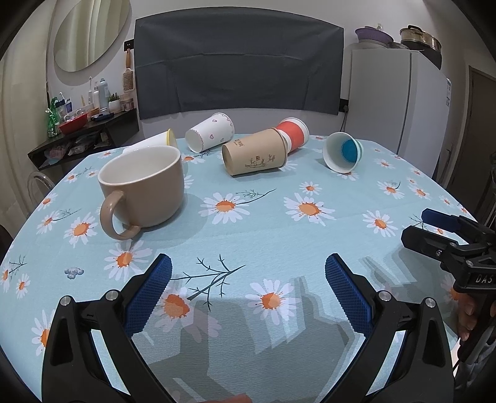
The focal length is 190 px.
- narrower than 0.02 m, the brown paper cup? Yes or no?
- No.
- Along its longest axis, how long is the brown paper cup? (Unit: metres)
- 0.099 m.
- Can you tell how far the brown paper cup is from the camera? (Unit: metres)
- 0.273 m.
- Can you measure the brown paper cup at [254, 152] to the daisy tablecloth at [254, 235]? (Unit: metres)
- 0.133 m.
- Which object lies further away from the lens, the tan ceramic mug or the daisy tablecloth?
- The daisy tablecloth.
